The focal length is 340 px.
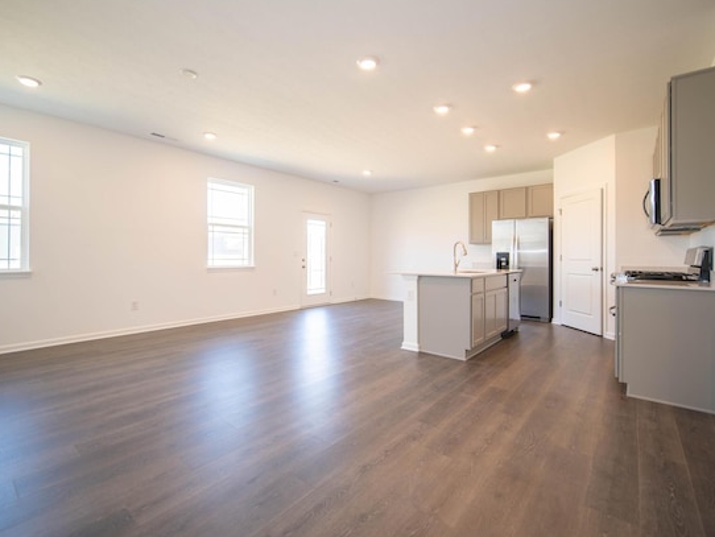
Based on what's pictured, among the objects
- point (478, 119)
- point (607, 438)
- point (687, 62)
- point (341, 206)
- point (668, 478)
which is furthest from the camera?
point (341, 206)

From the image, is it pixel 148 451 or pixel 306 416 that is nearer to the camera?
pixel 148 451

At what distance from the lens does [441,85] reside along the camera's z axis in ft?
11.1

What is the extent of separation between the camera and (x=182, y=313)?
553cm

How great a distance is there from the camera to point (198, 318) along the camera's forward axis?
226 inches

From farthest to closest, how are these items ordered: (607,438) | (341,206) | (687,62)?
(341,206)
(687,62)
(607,438)

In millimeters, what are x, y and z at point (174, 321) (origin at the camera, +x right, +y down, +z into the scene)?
(-2932, 827, 5425)

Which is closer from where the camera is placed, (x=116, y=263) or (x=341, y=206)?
(x=116, y=263)

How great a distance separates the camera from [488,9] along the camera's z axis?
235cm

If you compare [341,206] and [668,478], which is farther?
[341,206]

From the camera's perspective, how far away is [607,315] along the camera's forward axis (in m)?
5.07

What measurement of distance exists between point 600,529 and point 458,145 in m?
4.83

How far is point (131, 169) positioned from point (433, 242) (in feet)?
20.4

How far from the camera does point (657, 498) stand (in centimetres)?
177

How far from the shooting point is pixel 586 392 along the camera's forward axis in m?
3.06

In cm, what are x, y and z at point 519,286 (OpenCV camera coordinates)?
(249, 27, 548)

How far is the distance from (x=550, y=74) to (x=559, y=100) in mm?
702

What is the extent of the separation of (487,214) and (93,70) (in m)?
6.69

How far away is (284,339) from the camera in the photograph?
185 inches

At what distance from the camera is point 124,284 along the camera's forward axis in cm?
484

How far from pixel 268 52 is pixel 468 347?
348 cm

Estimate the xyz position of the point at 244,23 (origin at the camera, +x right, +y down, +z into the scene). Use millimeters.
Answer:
(-837, -1816, 2432)

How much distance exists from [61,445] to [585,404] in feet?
12.1
